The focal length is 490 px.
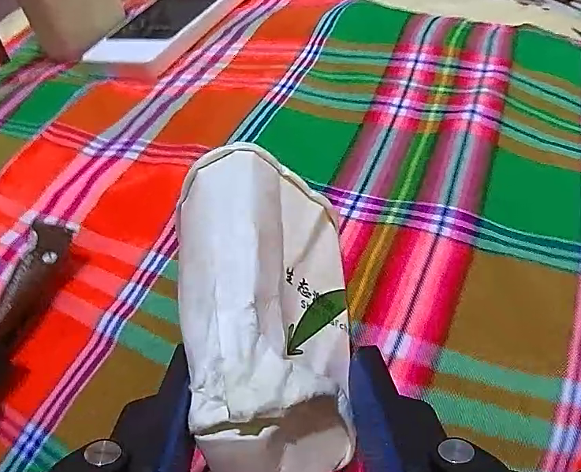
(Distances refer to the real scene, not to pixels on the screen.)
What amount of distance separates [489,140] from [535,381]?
11.3cm

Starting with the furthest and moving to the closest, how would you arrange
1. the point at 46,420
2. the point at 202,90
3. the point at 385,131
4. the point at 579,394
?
the point at 202,90 → the point at 385,131 → the point at 46,420 → the point at 579,394

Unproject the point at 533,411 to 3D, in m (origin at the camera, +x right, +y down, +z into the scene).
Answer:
(0.077, 0.055, 0.131)

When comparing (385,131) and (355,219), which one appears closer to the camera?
(355,219)

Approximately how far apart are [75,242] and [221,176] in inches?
4.29

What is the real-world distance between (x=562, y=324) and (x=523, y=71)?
0.483 ft

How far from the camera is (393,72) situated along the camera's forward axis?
244mm

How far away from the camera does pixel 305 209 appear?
140 millimetres

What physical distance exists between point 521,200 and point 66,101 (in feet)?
0.902

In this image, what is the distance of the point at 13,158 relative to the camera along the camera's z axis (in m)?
0.257

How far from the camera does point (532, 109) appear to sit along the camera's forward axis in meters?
0.213

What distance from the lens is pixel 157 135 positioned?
24.5cm

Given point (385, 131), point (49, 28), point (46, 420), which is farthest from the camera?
point (49, 28)

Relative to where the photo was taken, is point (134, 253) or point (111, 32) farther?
point (111, 32)

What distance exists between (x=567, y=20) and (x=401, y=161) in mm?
422

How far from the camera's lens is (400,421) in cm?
8.7

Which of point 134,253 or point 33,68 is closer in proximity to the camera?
point 134,253

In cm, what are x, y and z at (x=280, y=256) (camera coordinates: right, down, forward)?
(-0.3, 0.5, 12.3)

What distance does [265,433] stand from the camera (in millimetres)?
98

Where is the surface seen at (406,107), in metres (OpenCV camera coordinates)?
(0.057, -0.063, 0.227)

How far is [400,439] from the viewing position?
82 millimetres

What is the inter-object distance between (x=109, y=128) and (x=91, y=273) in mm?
103

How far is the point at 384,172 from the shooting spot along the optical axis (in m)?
0.205
